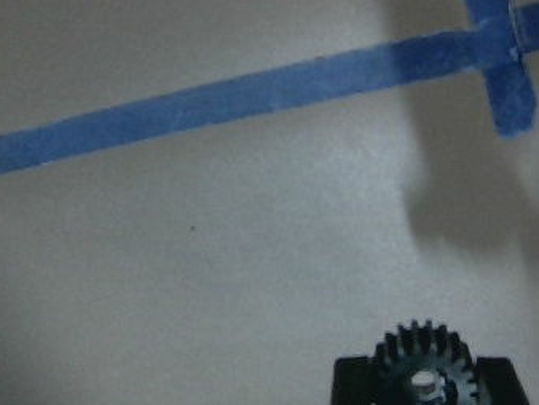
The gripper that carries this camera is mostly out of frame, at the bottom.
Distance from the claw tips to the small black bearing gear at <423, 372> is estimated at 1.4 centimetres.
